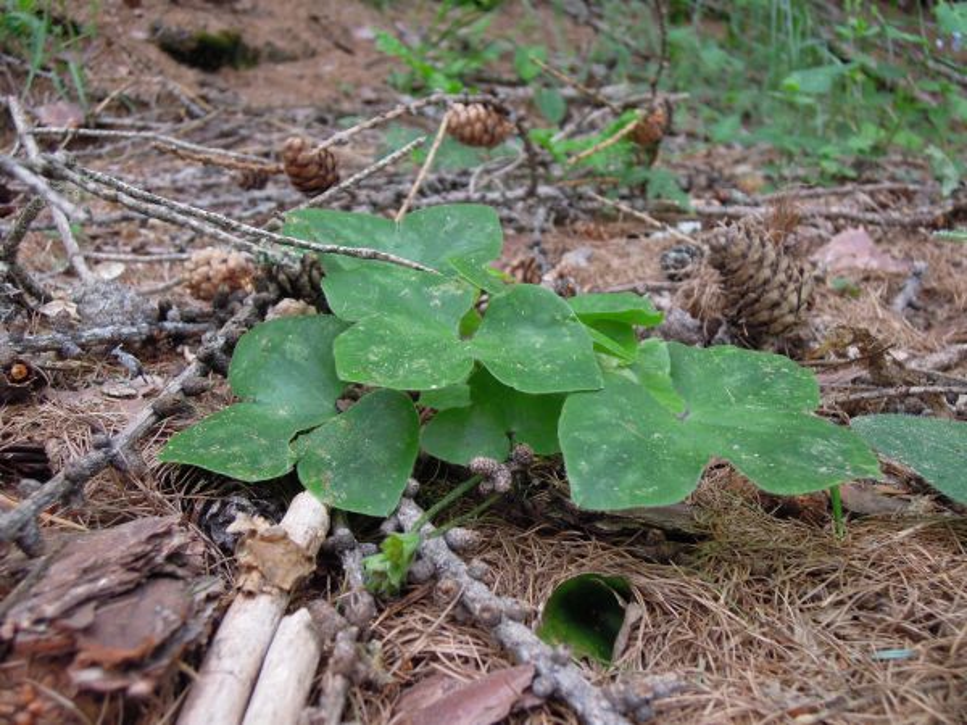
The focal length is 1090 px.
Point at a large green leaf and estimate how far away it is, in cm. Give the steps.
Location: (708, 427)
Endpoints: (563, 440), (853, 434)
Span in pixels = sqrt((853 - 563)^2 + (440 - 434)^2) = 290 px
Real span: about 8.4 cm
Distance from the camera = focal length * real span / span in pixels = 1090 * 8.4 / 290 = 31.6 cm
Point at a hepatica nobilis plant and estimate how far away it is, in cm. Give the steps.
Location: (500, 384)
Endpoints: (234, 355), (867, 447)
Span in pixels = sqrt((867 - 234)^2 + (447 - 355)^2) = 640 px
Real span: about 19.8 cm
Distance from the camera = focal length * real span / span in pixels = 1090 * 19.8 / 640 = 33.7 cm
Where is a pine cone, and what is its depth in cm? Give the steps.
Location: (759, 281)
Endpoints: (734, 224), (784, 334)
Span in pixels = sqrt((784 - 734)^2 + (334 - 224)^2) = 121 px
Real span: about 4.7 cm
Distance from the camera = focal length * real span / span in pixels = 1090 * 4.7 / 121 = 42.3 cm
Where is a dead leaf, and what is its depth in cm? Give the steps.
Location: (858, 255)
Endpoints: (819, 248), (909, 265)
Span in pixels = sqrt((909 - 819)^2 + (265 - 248)^2) = 92 px
Real span: about 4.6 cm
Distance from the camera = focal length * real span / span in pixels = 1090 * 4.6 / 92 = 54.5 cm
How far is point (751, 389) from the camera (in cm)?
34.7
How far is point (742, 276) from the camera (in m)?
0.420
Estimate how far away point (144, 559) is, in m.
0.274
